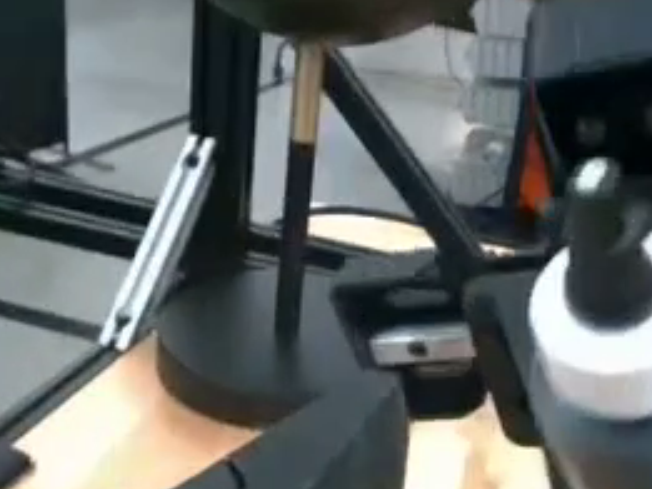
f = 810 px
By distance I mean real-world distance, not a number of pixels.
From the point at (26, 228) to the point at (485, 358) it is 550 mm.
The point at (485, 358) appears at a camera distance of 200 mm.
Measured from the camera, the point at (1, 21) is 2935 mm away.
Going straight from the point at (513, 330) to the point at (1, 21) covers 3030 mm.
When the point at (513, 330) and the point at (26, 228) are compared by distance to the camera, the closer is the point at (513, 330).
